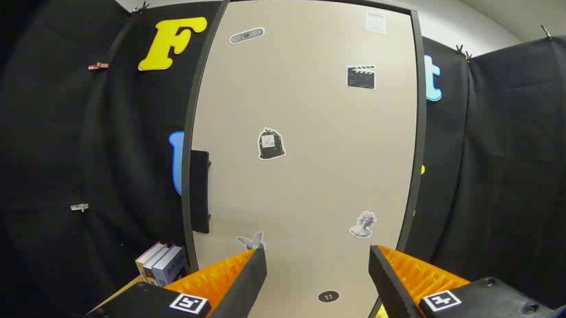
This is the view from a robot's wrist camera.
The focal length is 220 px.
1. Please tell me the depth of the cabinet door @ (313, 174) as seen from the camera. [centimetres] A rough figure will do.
Looks like 31cm.
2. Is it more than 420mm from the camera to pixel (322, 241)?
No.
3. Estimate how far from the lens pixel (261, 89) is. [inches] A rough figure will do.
Close to 12in.
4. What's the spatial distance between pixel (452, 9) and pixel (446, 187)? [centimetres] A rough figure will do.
Best guess: 139cm.
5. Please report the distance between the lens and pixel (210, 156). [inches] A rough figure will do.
It's 13in away.
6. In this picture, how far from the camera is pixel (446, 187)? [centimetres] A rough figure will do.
90cm.
